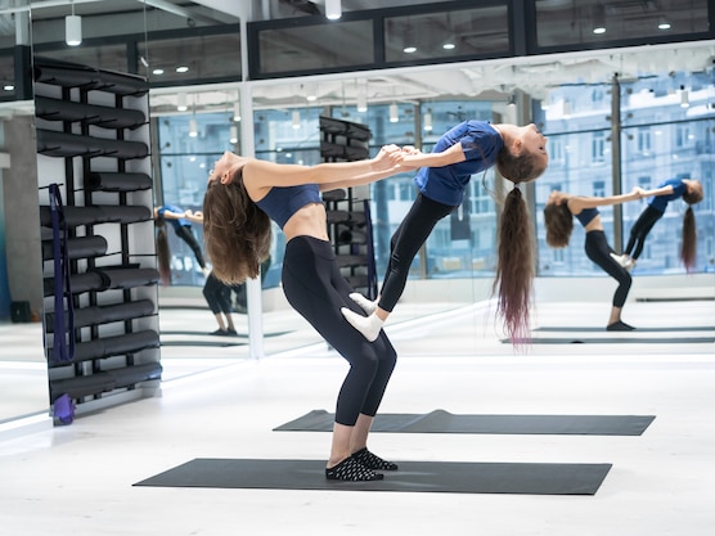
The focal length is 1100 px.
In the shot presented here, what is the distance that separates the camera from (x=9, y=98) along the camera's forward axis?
6104mm

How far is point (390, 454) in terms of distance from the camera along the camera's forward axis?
5.40m

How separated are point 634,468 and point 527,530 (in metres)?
1.13

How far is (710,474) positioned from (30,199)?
3.95m

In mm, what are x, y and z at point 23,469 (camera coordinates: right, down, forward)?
(-1636, 990, 5397)

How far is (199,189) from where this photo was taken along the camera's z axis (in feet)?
27.6

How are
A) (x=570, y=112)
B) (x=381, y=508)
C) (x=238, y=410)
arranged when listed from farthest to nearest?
(x=570, y=112) → (x=238, y=410) → (x=381, y=508)

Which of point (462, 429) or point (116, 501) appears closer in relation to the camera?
point (116, 501)

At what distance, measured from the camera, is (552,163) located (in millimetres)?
8731

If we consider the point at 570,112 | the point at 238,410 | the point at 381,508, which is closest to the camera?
the point at 381,508

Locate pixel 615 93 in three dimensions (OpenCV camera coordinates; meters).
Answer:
(2.01, -1.36, 8.52)

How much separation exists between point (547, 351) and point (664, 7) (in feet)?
9.17

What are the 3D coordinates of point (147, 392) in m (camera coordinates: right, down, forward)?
(-1.46, 0.86, 7.61)

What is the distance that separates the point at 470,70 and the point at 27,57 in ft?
12.5

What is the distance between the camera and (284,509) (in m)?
4.34

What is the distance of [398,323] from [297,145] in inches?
67.3

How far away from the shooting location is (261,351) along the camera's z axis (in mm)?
9277

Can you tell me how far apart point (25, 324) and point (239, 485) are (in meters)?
2.09

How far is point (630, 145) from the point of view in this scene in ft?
28.0

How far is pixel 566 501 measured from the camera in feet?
13.9

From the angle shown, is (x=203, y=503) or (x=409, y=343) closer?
(x=203, y=503)

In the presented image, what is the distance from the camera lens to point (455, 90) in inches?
351

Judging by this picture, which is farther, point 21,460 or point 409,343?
point 409,343
